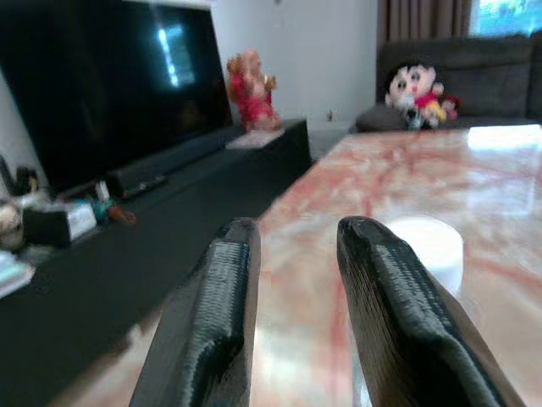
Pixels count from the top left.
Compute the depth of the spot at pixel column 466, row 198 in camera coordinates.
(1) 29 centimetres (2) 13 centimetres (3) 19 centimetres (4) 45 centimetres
(4)
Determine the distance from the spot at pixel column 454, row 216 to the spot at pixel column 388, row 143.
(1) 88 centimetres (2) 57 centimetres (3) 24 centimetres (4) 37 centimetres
(4)
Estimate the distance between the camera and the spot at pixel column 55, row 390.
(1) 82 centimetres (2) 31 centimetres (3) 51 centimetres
(1)
